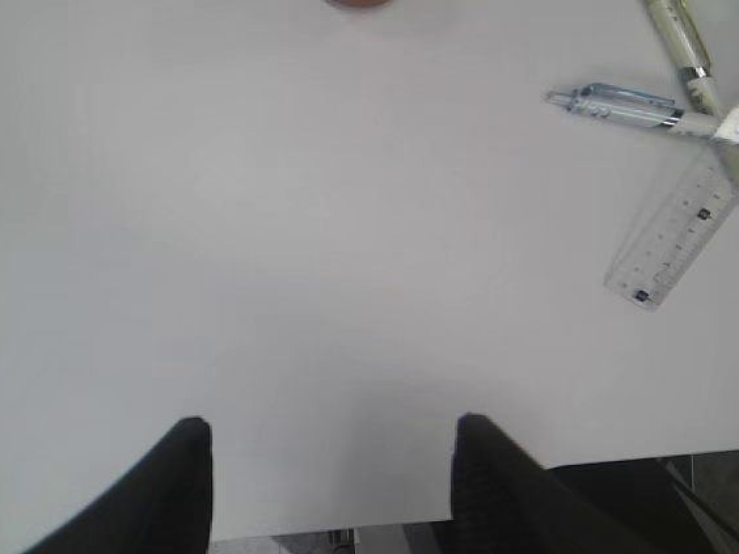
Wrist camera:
(1) What is the lateral distance, with direction, from the gripper tips to the ruler?
[1] 17.1 centimetres to the right
[2] 17.1 centimetres to the left
Solution: 1
(2) Forward gap along the gripper's pointing direction between gripper tips and the ruler?
[1] 22.4 centimetres
[2] 11.1 centimetres
Solution: 1
